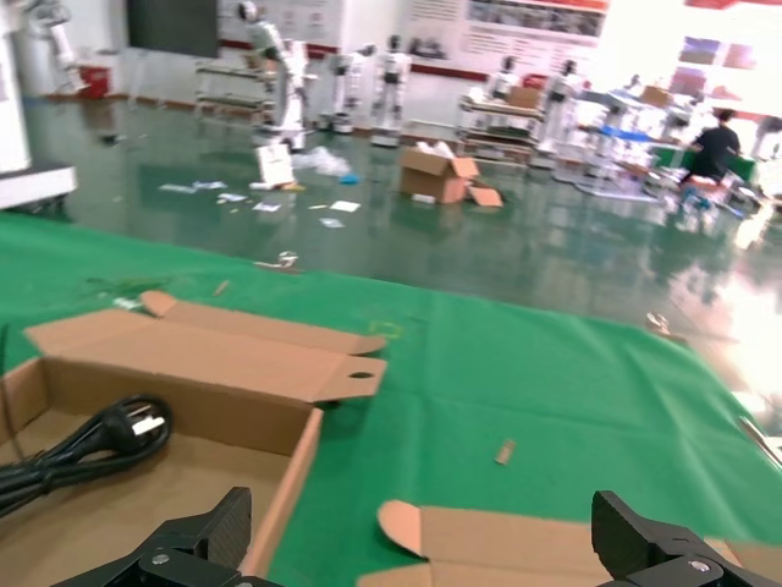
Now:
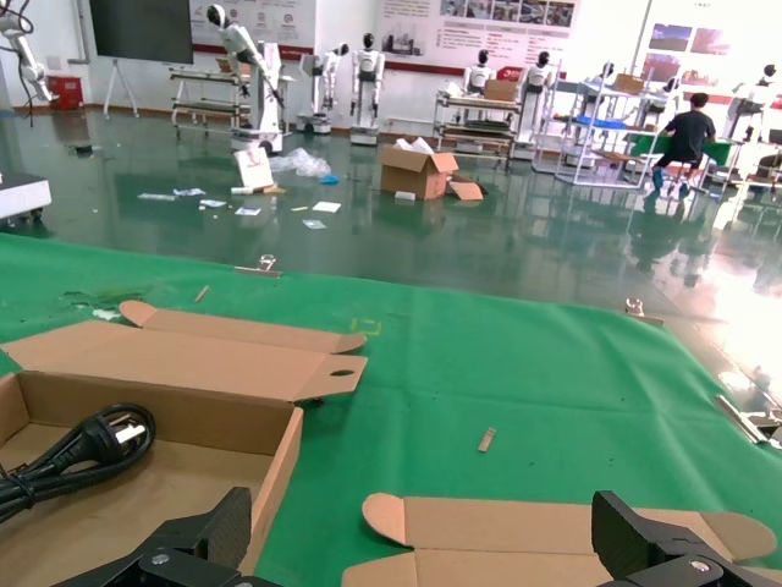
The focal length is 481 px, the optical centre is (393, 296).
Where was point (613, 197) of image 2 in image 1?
[634, 210]
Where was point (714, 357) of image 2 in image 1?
[734, 378]
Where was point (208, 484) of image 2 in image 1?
[224, 481]
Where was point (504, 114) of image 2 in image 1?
[526, 121]
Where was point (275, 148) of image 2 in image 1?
[296, 145]
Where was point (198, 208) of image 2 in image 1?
[217, 201]
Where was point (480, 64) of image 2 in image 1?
[505, 70]
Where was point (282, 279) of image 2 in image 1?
[302, 277]
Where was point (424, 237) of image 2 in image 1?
[440, 241]
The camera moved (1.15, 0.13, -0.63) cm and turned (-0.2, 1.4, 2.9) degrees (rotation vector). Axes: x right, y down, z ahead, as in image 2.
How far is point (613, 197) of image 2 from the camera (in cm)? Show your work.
In image 1: (634, 210)
Lens distortion: small
With the camera's turn undone = (634, 210) rotated by (0.2, -1.4, -2.9) degrees = (615, 198)
Shift in x = 615 - 613 = 2 px, too small to triangulate
Depth ≈ 467.0 cm
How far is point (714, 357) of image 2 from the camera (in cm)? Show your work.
In image 1: (734, 378)
Lens distortion: small
With the camera's turn undone = (734, 378) rotated by (0.2, -1.4, -2.9) degrees = (720, 358)
Shift in x = 720 - 714 = 6 px, too small to triangulate
Depth ≈ 224.8 cm
